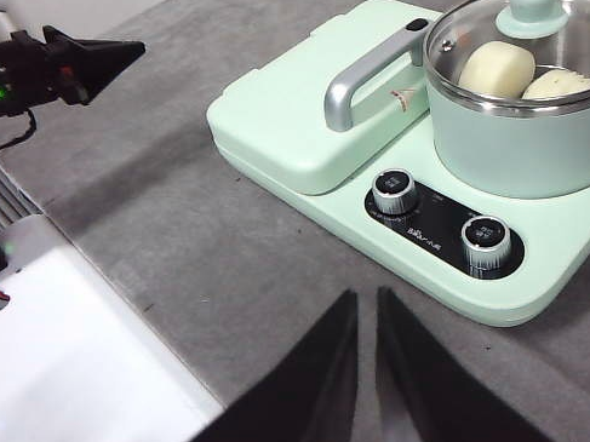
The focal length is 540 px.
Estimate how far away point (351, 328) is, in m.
0.102
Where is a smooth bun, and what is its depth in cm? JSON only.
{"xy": [498, 68], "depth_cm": 42.9}
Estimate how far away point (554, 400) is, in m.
0.358
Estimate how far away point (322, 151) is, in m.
0.447
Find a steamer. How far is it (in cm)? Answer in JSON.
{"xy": [537, 136], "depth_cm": 36.8}
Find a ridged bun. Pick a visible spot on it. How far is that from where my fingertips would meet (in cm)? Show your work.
Where the fingertips would meet: at (369, 307), depth ≈ 12.3 cm
Ridged bun: at (559, 82), depth ≈ 39.5 cm
Ahead = object depth - fingertip depth = 39.5 - 12.3 = 27.2 cm
Right of the fingertips ≈ 13.9 cm
Down from the fingertips ≈ -9.7 cm
Distance = √(ahead² + right² + down²) = √(27.2² + 13.9² + (-9.7)²) = 32.0 cm
